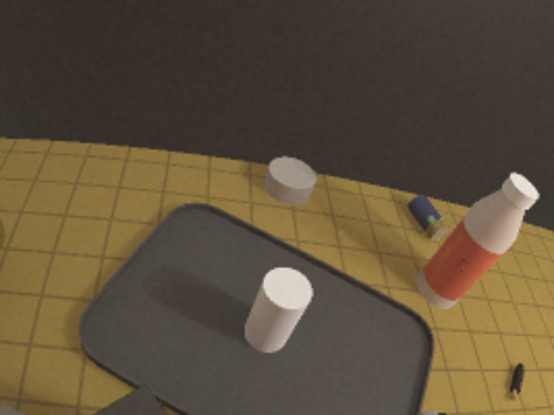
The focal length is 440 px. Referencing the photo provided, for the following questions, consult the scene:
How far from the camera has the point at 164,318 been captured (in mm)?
312

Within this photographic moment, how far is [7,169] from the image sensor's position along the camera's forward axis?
384 mm

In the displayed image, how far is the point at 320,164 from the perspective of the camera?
86.7 centimetres

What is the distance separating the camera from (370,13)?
0.650 meters

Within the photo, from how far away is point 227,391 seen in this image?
0.283m

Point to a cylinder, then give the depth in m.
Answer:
(277, 310), 0.276 m

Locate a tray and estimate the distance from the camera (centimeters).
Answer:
(243, 393), 28.5 centimeters

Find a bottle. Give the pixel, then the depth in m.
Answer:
(476, 243), 0.346 m

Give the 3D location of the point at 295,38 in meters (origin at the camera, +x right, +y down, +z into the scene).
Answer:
(0.029, -0.276, 0.677)

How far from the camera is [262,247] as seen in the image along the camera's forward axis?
1.276 feet

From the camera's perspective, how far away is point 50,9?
0.587m

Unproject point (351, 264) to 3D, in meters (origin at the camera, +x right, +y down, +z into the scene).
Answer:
(0.071, 0.053, 0.409)

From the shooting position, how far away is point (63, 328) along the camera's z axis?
285 mm
